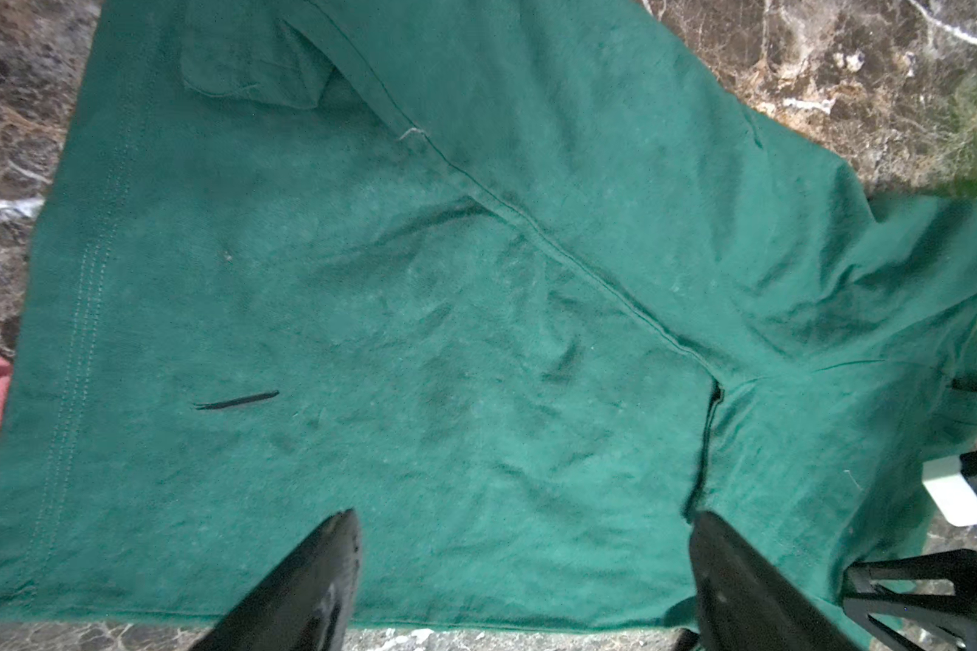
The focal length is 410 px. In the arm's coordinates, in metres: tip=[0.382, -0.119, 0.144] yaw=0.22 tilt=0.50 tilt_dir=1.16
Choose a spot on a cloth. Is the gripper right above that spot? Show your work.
Cloth: pixel (417, 199)
Going straight down, the gripper lands at: (440, 384)
Offset right in the picture ≈ -0.010 m
Offset up in the picture ≈ 0.088 m
Picture right, in the arm's axes = (cos(yaw), sin(yaw)) = (cos(0.22), sin(0.22)) = (0.976, 0.218)
Picture up, in the arm's axes = (-sin(yaw), cos(yaw)) = (-0.218, 0.976)
Move = offset right × picture right + offset up × picture up = -0.010 × (0.976, 0.218) + 0.088 × (-0.218, 0.976) = (-0.029, 0.084) m
Target = tip + move = (0.382, -0.119) + (-0.029, 0.084) = (0.353, -0.035) m
Length of the move = √((-0.029)² + 0.084²) = 0.089 m
Lined up (within 0.02 m)? 0.089 ≥ 0.02, so no
